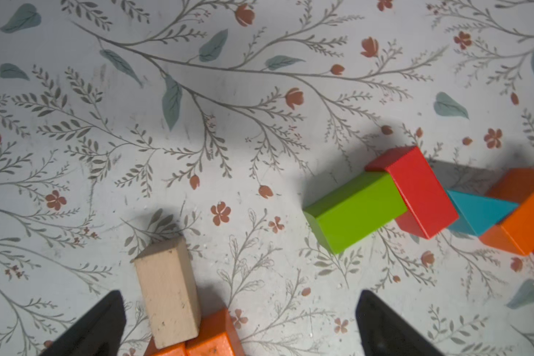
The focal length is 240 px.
Q1. Gripper aimed at the tan brick located at column 168, row 291, within 1 inch? Yes or no?
A1. no

